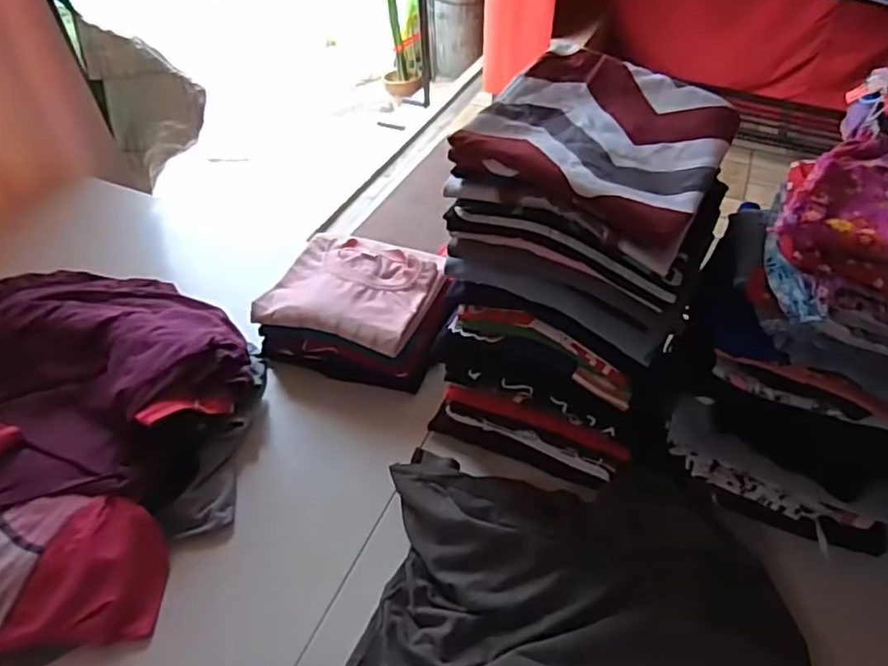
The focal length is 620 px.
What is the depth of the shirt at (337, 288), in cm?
87.5
